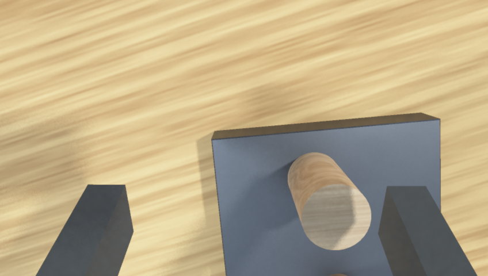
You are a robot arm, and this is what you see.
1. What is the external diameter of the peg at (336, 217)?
0.9 inches
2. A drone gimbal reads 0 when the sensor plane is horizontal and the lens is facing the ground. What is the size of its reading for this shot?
11 degrees
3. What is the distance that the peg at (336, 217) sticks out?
1.9 inches
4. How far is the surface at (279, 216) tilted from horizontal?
0 degrees
